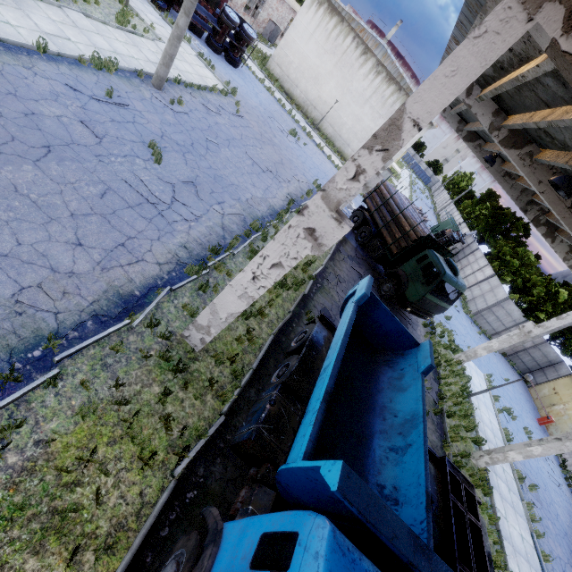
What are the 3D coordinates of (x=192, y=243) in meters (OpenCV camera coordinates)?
(-2.92, -1.33, 8.95)

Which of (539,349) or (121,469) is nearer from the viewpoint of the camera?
(121,469)

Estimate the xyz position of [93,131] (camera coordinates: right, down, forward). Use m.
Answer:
(-5.98, -4.78, 8.88)

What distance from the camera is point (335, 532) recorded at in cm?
280

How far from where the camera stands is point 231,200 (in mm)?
11945

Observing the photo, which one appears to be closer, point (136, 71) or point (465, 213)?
point (136, 71)

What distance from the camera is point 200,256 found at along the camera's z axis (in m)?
8.90

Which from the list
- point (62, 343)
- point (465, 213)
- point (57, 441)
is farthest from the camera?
point (465, 213)

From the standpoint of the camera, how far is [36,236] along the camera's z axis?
20.1 ft

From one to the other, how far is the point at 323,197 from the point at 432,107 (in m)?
1.66

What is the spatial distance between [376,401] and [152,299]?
6264mm

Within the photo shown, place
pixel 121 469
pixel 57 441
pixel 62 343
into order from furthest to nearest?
pixel 62 343, pixel 121 469, pixel 57 441

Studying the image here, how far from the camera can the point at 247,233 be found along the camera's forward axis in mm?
11055

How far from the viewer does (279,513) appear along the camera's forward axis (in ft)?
10.9

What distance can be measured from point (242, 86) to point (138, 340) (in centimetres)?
2268

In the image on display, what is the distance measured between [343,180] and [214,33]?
25.3m

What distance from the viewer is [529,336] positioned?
53.9ft

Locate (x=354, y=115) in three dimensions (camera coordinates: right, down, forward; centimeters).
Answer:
(691, -1722, 2892)

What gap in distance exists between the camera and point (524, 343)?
2727cm

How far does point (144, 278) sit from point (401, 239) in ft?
44.9

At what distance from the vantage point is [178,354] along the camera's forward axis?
673 centimetres

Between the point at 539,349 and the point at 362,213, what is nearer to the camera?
the point at 362,213

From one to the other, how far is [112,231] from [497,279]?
1423 inches
